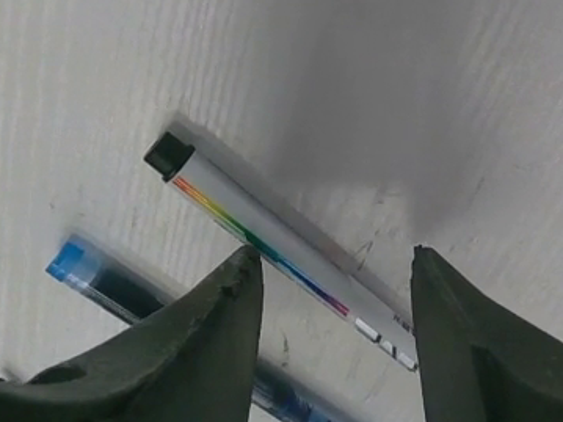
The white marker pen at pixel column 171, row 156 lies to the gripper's left.
